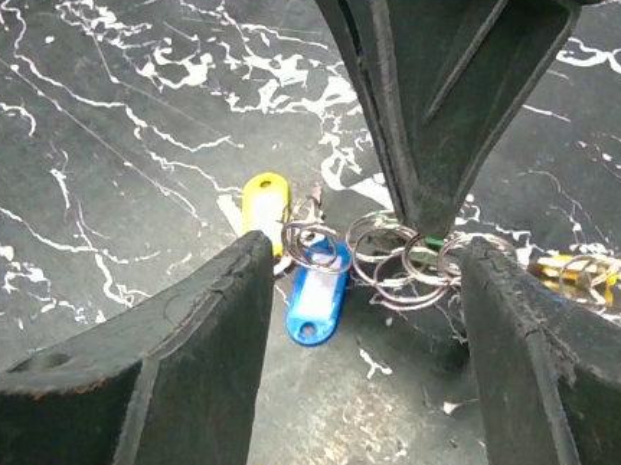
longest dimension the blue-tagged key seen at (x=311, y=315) 4.5 cm
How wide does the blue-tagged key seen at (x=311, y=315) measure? 2.1 cm
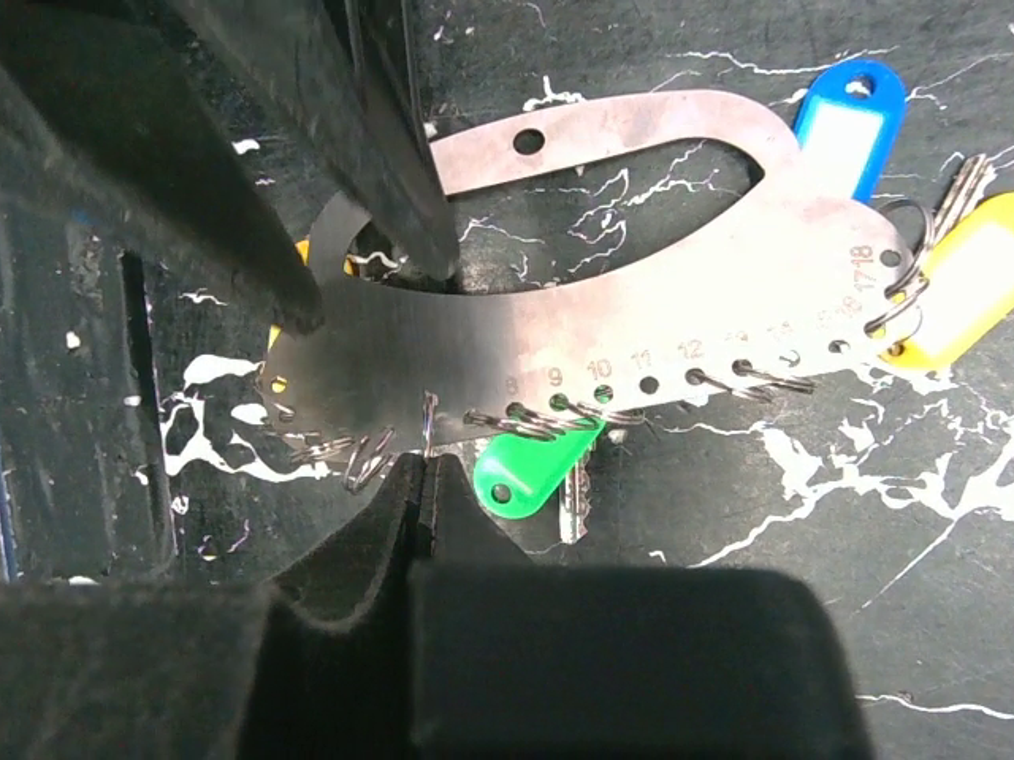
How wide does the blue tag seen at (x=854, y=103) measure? 2.2 cm
